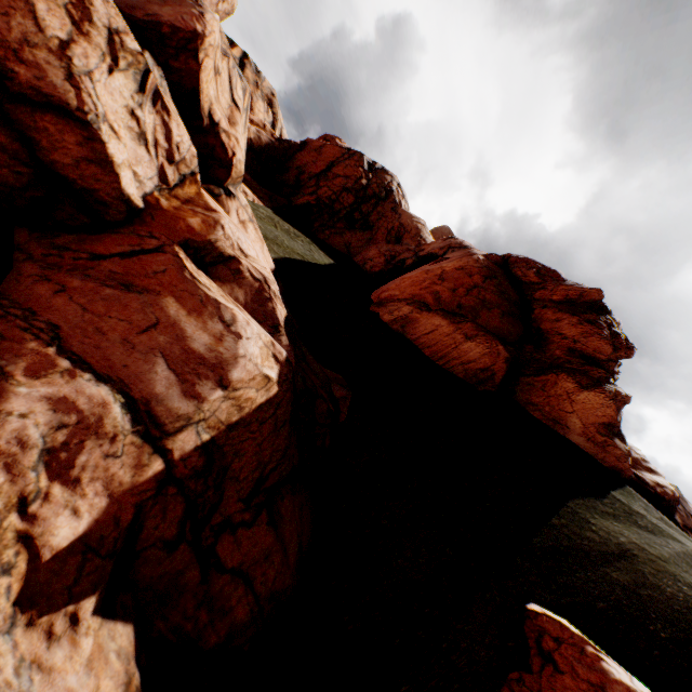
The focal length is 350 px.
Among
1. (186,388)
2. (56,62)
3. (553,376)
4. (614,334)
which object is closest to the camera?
(186,388)

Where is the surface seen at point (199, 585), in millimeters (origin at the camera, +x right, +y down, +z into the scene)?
(-2517, 4115, 5945)

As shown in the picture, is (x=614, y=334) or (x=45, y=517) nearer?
(x=45, y=517)

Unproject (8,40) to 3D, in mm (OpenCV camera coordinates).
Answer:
(-6187, -5593, 6336)

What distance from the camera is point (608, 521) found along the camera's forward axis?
10398 millimetres

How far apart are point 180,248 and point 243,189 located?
18.1 metres

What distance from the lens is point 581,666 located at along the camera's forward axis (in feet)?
21.6

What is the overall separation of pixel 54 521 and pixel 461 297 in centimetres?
1686

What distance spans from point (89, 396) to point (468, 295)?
16069 millimetres

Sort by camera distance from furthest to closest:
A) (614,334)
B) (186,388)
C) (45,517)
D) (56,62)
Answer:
(614,334) → (56,62) → (186,388) → (45,517)

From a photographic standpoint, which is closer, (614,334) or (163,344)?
(163,344)

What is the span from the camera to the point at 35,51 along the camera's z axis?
21.6ft

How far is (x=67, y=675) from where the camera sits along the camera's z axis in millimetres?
4090

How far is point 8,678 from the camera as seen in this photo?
3.63 metres

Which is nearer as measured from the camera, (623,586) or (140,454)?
(140,454)

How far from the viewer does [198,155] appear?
39.2ft

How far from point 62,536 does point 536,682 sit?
869 centimetres

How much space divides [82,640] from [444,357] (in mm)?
15026

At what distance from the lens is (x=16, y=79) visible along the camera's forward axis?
645 centimetres

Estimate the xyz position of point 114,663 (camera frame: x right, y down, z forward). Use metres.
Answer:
(-3.02, 4.13, 4.50)

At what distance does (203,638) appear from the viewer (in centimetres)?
571

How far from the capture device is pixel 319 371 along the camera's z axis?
12.1 meters

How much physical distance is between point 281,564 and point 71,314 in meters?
6.42
